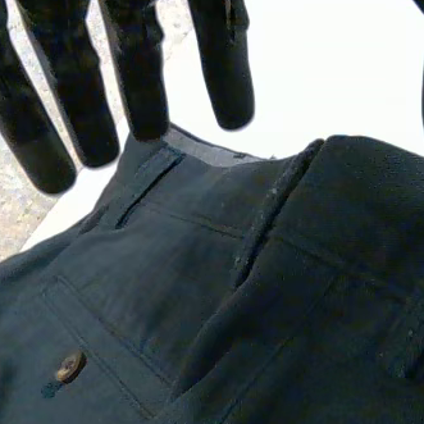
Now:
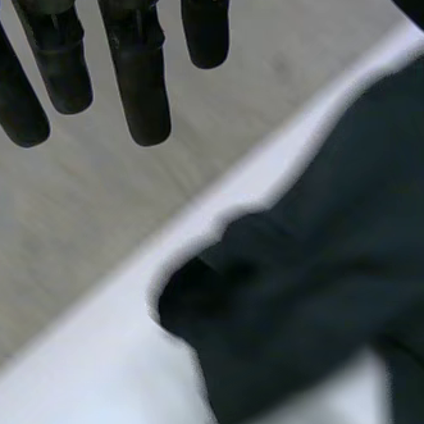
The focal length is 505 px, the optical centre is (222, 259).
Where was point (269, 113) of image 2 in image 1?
out of view
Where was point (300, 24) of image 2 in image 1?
out of view
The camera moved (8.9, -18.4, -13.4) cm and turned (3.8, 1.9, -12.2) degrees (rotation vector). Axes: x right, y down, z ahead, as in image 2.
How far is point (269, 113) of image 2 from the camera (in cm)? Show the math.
In image 1: out of view, so can't triangulate
Estimated depth ~ 72.3 cm
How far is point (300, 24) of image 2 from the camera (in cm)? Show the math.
In image 1: out of view, so can't triangulate
Estimated depth ~ 70.8 cm
